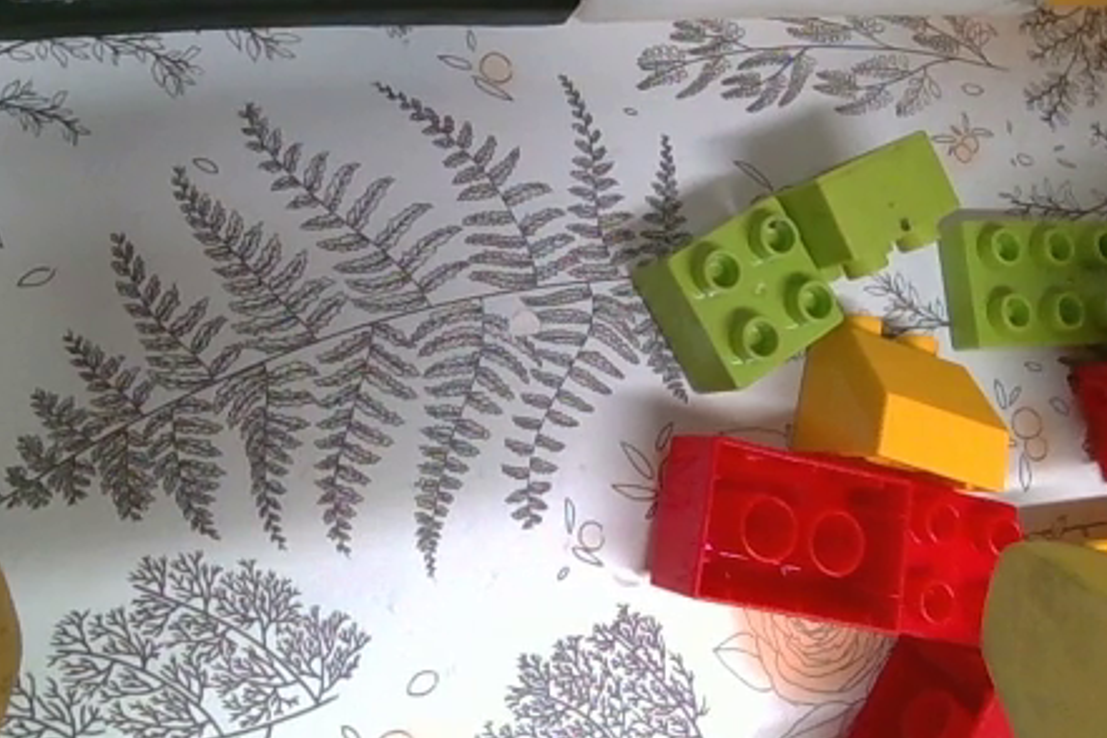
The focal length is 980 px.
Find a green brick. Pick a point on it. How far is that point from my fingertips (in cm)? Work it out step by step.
Where the fingertips would meet: at (499, 595), depth ~ 9.4 cm
Green brick: at (1027, 279), depth ~ 24.1 cm
Ahead = object depth - fingertip depth = 24.1 - 9.4 = 14.7 cm
Right of the fingertips ~ 13.4 cm
Down from the fingertips ~ -2.4 cm
Total distance = sqrt(ahead**2 + right**2 + down**2) = sqrt(14.7**2 + 13.4**2 + (-2.4)**2) = 20.0 cm
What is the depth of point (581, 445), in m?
0.211
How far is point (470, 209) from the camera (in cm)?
21.4
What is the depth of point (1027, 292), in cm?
24.0
